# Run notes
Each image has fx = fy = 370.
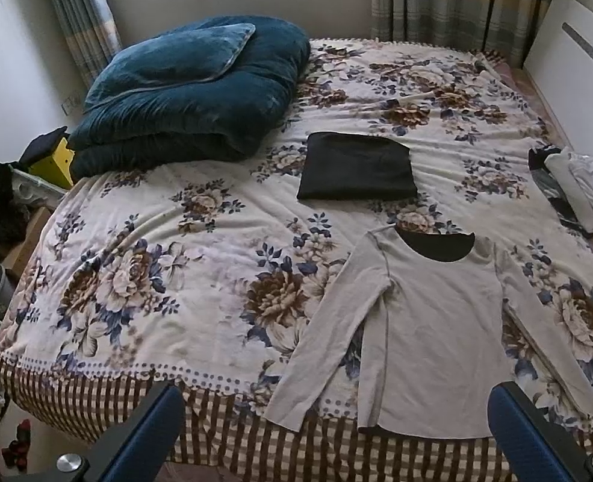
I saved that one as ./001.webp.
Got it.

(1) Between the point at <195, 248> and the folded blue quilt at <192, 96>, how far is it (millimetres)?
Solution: 465
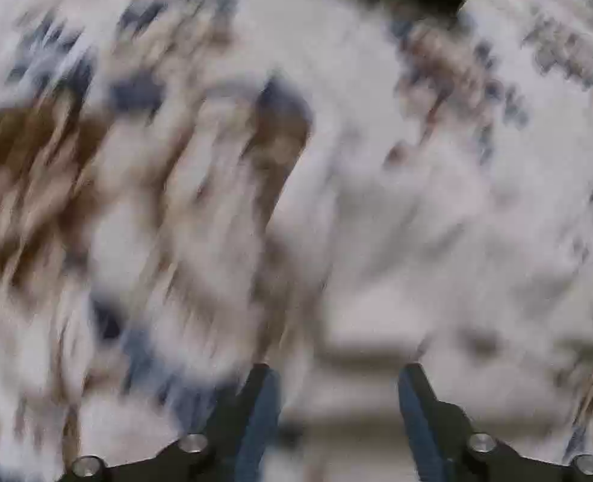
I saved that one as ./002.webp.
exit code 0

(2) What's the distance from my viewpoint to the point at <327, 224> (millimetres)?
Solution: 247
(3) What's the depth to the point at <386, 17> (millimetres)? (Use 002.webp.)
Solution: 316
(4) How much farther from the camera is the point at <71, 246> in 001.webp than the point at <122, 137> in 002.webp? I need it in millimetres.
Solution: 784
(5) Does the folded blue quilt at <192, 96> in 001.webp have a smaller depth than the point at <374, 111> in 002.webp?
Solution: no
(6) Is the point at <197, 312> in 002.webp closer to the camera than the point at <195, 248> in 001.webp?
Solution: yes
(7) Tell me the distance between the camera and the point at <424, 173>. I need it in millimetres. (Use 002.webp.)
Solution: 282
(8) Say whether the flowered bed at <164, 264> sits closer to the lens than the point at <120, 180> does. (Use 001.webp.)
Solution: yes
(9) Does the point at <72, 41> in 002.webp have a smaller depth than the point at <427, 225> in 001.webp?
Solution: yes
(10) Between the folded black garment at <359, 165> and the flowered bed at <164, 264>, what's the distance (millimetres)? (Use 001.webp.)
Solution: 574
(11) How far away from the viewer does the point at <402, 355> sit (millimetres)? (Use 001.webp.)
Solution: 684
